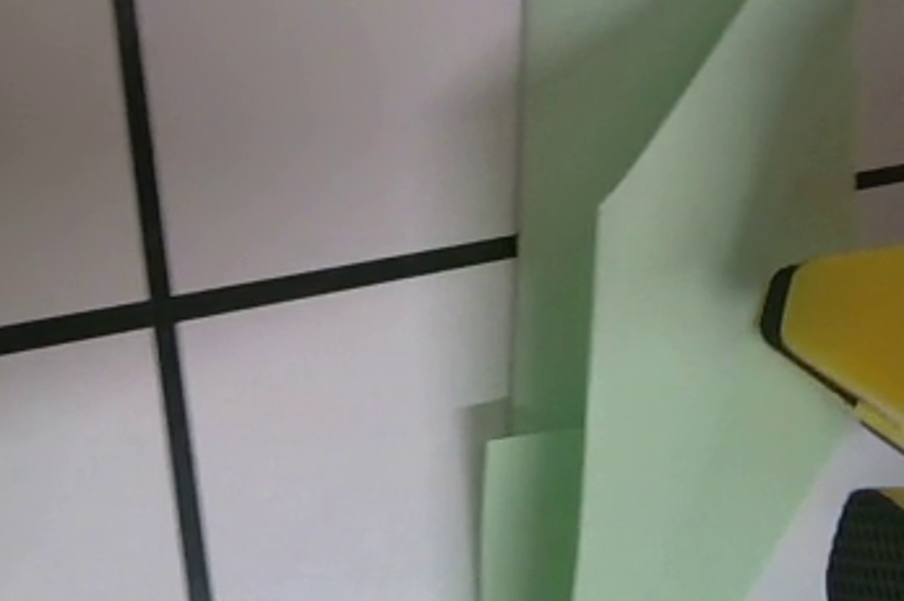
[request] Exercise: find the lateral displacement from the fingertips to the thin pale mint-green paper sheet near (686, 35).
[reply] Estimate: 72 mm right.
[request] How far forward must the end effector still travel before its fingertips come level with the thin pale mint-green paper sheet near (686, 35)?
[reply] The thin pale mint-green paper sheet near (686, 35): 130 mm.
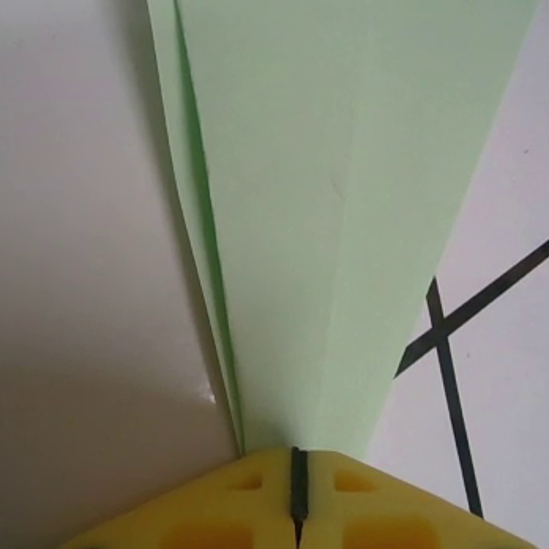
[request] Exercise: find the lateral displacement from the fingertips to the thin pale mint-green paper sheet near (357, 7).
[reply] Estimate: 9 mm right.
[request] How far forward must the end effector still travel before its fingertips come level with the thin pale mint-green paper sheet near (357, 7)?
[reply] The thin pale mint-green paper sheet near (357, 7): 36 mm.
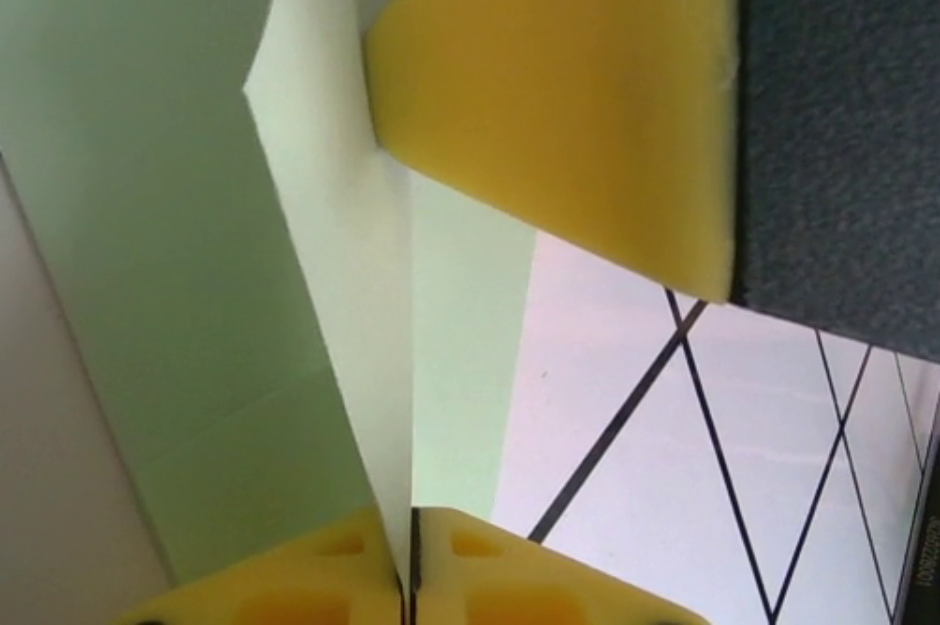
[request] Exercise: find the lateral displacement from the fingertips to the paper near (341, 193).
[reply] Estimate: 7 mm left.
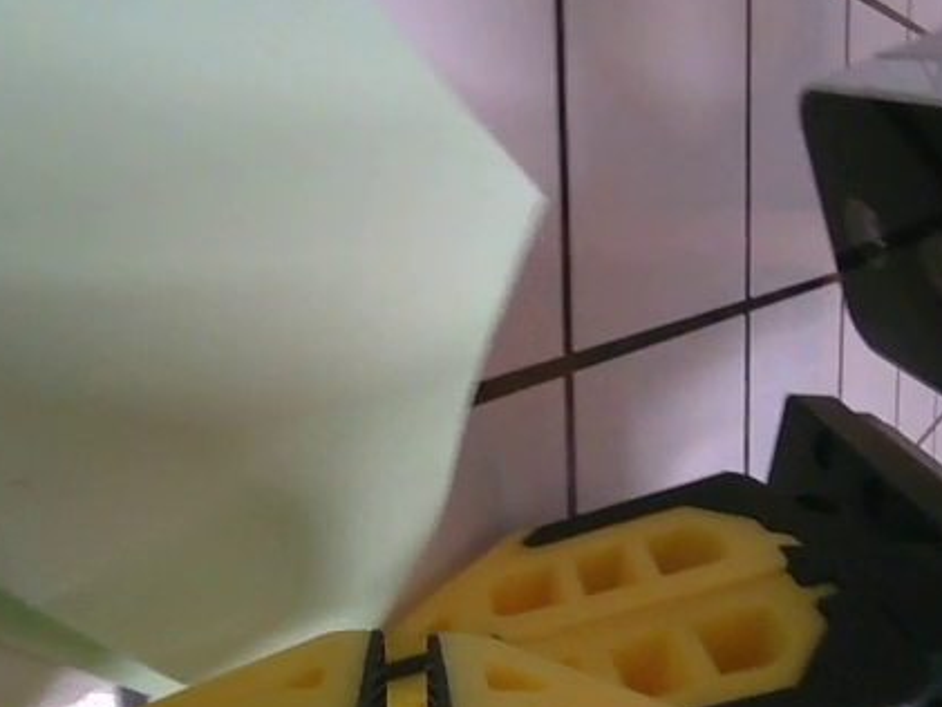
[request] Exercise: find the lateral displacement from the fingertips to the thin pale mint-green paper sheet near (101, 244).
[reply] Estimate: 32 mm left.
